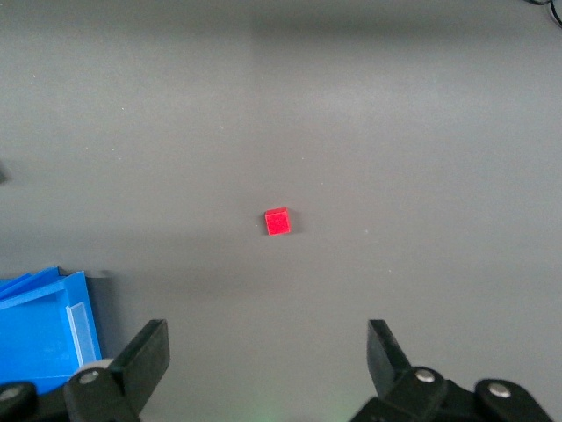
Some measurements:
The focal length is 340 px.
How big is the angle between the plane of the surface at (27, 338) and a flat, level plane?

0°

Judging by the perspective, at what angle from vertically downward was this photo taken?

11°

